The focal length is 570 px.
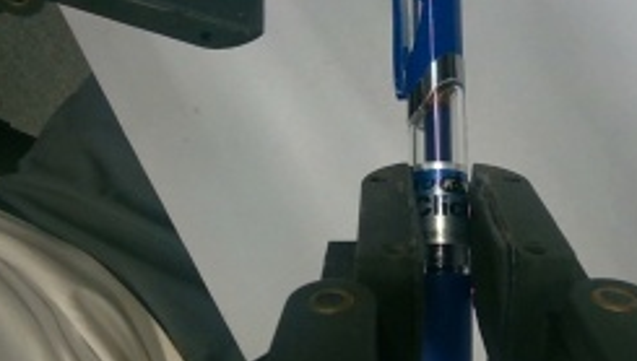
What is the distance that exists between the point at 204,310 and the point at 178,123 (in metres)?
0.09

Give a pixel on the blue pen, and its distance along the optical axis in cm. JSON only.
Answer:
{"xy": [430, 63], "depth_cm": 9.1}

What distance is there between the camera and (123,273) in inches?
12.11

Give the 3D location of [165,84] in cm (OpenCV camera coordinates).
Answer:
(-7.0, -4.5, 27.5)

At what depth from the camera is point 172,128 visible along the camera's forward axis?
27.1 cm

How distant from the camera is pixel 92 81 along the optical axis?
1.093 ft

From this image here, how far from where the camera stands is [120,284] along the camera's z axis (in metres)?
0.30

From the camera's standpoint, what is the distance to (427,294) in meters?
0.09

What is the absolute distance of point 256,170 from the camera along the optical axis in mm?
251

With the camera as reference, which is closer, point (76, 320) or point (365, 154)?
point (365, 154)

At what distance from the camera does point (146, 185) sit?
303 mm

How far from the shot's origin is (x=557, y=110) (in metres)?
0.20

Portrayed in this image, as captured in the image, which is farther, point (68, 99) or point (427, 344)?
point (68, 99)

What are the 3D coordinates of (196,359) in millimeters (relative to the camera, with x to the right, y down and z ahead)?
(-58, 87, 284)

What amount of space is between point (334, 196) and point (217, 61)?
0.09 meters

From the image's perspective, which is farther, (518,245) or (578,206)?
(578,206)

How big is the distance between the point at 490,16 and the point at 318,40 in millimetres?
73

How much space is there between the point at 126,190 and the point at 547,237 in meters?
0.27
